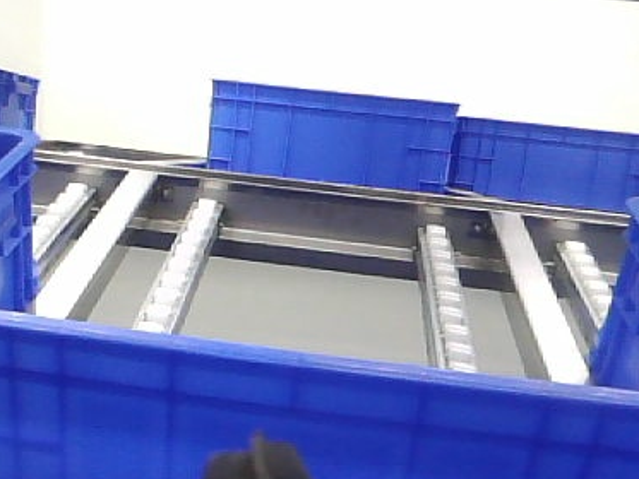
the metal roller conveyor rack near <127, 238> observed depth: 42 in
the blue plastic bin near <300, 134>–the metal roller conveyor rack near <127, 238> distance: 21 in
